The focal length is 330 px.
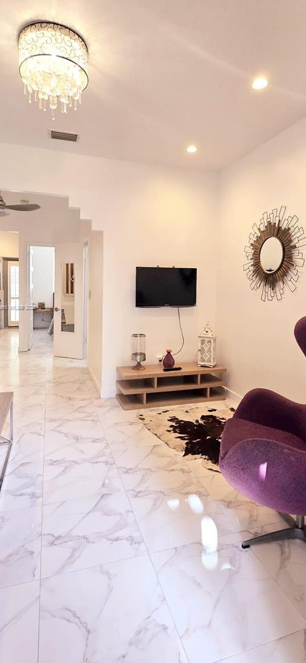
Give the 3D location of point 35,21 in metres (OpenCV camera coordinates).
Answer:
(-0.64, -1.70, 1.66)

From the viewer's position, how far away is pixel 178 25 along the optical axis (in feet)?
5.60

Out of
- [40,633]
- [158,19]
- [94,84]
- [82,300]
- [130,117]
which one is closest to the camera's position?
[40,633]

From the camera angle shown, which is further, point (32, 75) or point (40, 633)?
point (32, 75)

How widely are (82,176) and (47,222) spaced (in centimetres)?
251

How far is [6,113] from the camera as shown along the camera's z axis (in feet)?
8.54

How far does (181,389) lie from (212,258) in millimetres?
1703

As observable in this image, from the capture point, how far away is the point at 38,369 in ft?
16.7

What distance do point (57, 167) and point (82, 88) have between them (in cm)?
162

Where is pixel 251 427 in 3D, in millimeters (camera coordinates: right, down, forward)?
(578, 556, 2001)

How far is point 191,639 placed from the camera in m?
1.33

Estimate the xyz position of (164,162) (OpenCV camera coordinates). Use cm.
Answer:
(13, -197, 370)

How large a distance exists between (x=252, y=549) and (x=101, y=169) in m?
3.59

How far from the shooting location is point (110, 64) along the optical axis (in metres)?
2.00

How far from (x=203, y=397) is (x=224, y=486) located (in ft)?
5.73

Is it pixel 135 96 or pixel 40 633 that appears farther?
pixel 135 96

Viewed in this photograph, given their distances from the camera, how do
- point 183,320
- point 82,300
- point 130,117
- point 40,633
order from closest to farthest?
point 40,633 < point 130,117 < point 183,320 < point 82,300

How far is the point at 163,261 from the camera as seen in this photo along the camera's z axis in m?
3.96

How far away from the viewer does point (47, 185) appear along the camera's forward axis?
11.0ft

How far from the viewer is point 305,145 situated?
269 cm

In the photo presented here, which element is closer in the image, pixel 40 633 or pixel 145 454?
pixel 40 633

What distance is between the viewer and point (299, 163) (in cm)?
277

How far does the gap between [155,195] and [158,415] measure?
2.51m
